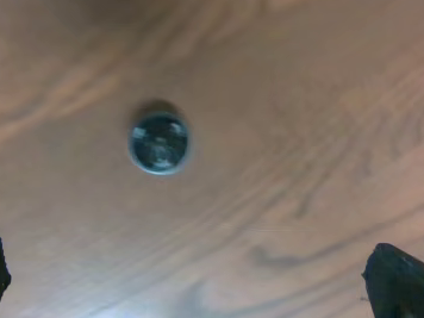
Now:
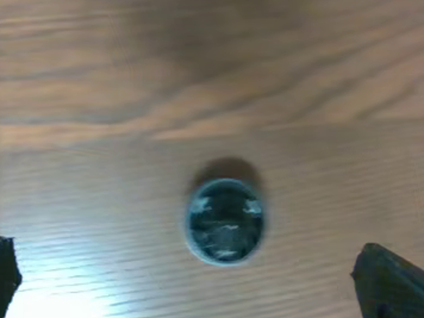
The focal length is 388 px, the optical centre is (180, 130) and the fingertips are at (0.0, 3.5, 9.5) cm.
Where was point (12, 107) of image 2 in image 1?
out of view
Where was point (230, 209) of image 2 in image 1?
[160, 132]
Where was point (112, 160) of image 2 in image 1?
[38, 141]
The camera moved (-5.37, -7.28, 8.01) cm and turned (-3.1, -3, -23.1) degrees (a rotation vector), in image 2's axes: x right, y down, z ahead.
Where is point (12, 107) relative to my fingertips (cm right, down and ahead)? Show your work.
Match in image 1: out of view, so can't triangulate
Depth ≈ 24.8 cm
Right of the camera = (x - centre x) · depth / focal length = (12 - 180) · 24.8 / 388 = -10.7 cm
Down from the camera = (y - centre y) · depth / focal length = (107 - 130) · 24.8 / 388 = -1.5 cm
Offset = (right, down, depth) - fingertips = (-10.7, -1.5, 24.8) - (0.0, 3.5, 9.5) = (-10.7, -5.0, 15.3) cm
Between the fingers? no
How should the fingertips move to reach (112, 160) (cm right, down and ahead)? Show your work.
Match in image 1: (38, 141)
Lens distortion: small
Corrected for the turn = (38, 141) rotated by (3.1, 3, 23.1) degrees = (71, 69)
Disparity in y = 69 - 160 = -91 px
Pixels from centre = 69 - 130 = -61 px
Depth = (focal length · move down - pixels from centre · move ahead) / disparity = (388 · (-7.28) - (-61) · 8.01) / (-91) = (-2824.64 - (-488.61)) / (-91) = -2336.03 / (-91) = 25.7 cm
Right of the camera = (x - centre x) · depth / focal length = (112 - 180) · 25.7 / 388 = -4.5 cm
Down from the camera = (y - centre y) · depth / focal length = (160 - 130) · 25.7 / 388 = 2.0 cm
Offset = (right, down, depth) - fingertips = (-4.5, 2.0, 25.7) - (0.0, 3.5, 9.5) = (-4.5, -1.5, 16.2) cm
Between the fingers? no
